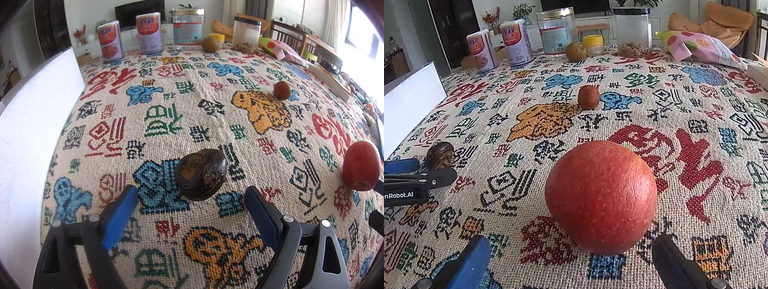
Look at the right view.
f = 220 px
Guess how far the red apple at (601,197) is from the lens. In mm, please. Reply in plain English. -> Roughly 110 mm.
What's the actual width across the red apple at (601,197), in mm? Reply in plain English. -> 59 mm or so.
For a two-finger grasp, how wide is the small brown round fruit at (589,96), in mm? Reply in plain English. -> About 29 mm, judging by the image.
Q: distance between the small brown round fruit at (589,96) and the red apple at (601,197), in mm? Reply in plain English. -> Roughly 190 mm.
